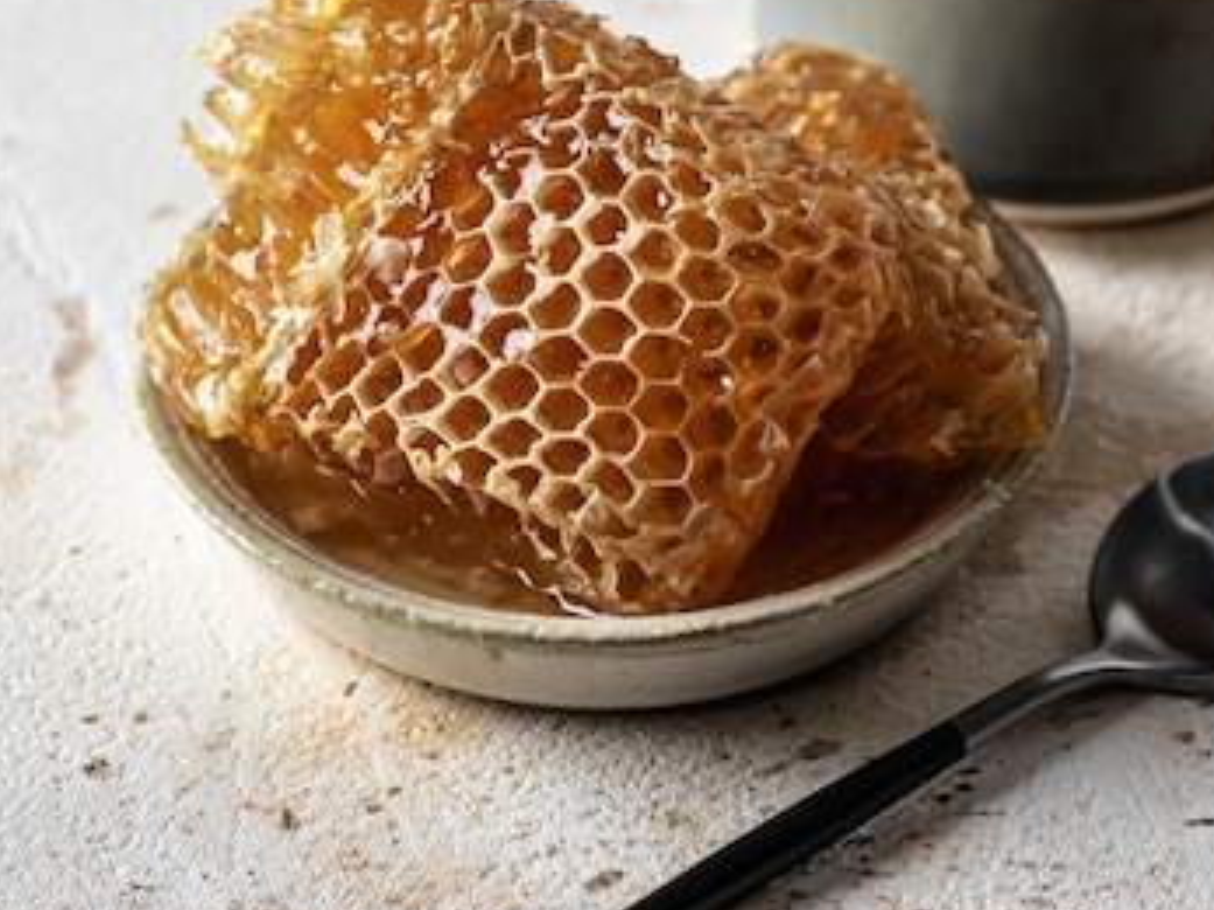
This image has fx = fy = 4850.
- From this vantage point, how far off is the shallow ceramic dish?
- 0.615 meters.
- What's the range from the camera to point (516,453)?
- 0.622 meters.
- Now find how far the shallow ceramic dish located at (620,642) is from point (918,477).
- 0.052 meters.
